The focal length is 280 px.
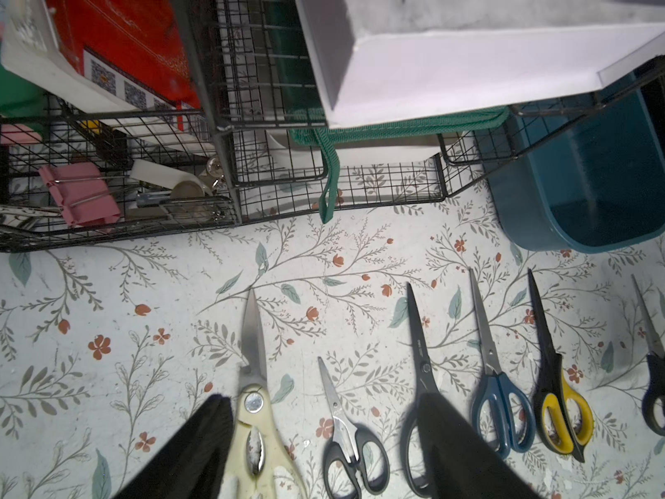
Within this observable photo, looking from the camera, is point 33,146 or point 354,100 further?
point 33,146

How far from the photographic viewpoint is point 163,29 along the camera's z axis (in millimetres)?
207

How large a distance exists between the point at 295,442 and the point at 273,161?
0.783 feet

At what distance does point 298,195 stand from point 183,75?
0.13 metres

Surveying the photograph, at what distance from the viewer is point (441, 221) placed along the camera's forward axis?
307 millimetres

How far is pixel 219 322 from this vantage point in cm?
24.0

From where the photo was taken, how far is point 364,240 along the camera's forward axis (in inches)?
11.15

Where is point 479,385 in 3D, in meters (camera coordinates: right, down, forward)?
(0.148, 0.129, 0.289)

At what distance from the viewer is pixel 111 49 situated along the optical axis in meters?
0.17

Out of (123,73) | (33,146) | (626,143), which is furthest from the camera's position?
(626,143)

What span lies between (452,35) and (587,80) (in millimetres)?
127

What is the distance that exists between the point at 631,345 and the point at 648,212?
0.498ft

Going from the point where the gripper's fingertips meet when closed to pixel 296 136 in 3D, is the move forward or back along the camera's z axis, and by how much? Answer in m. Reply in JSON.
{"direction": "forward", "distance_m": 0.077}

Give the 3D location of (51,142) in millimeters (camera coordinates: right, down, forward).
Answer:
(-235, -84, 223)

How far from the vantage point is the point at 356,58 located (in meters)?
0.10

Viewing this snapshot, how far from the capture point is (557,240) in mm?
262

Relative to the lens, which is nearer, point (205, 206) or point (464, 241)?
point (205, 206)

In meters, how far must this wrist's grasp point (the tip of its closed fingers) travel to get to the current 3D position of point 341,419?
0.18

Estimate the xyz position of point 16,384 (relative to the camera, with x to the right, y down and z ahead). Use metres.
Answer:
(-0.239, 0.095, 0.201)

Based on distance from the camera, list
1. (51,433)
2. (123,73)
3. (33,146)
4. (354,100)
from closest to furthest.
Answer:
(354,100), (123,73), (51,433), (33,146)

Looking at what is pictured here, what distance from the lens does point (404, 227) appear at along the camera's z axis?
0.969 ft

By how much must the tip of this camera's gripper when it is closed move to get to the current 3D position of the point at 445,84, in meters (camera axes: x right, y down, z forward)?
(0.055, -0.121, 0.035)

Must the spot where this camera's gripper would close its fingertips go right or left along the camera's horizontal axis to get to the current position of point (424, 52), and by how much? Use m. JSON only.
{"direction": "right", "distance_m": 0.037}

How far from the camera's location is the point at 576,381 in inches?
12.46

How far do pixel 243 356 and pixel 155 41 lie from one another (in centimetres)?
23.9

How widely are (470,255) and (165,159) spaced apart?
31.8cm

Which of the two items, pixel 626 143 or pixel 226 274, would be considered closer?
pixel 226 274
